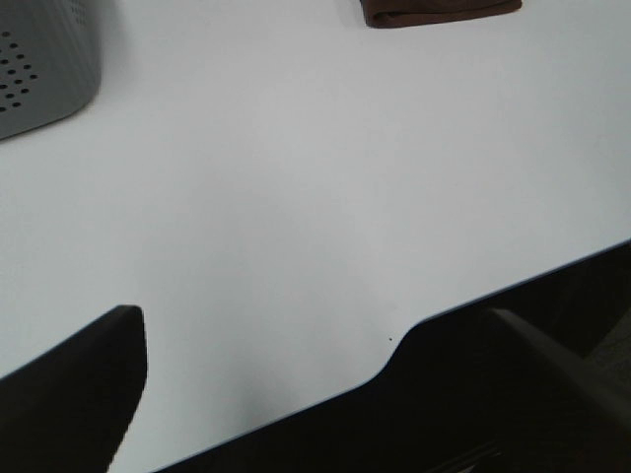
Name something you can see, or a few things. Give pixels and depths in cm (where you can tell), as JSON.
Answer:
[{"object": "towel", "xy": [440, 13]}, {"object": "basket", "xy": [43, 70], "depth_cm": 35.0}]

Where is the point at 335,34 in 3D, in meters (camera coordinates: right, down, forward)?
(0.021, -0.171, 0.465)

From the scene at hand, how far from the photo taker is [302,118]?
0.421 meters

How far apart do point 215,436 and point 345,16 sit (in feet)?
1.260

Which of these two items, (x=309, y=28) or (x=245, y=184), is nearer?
(x=245, y=184)

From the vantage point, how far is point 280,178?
39.4 cm

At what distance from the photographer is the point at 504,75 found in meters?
0.456

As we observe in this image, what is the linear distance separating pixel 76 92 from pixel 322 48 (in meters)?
0.216

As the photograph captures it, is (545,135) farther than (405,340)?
Yes

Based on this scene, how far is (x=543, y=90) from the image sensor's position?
0.452 metres

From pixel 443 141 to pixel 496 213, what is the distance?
7.6 cm

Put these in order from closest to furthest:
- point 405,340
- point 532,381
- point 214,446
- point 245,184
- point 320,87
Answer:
point 532,381 → point 214,446 → point 405,340 → point 245,184 → point 320,87

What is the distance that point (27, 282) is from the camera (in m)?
0.345

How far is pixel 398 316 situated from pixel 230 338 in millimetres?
120

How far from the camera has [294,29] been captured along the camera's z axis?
18.31 inches

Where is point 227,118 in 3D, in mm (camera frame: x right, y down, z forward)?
(-74, -82, 416)

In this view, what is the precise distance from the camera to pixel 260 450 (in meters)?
0.322

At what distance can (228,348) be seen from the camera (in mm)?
334
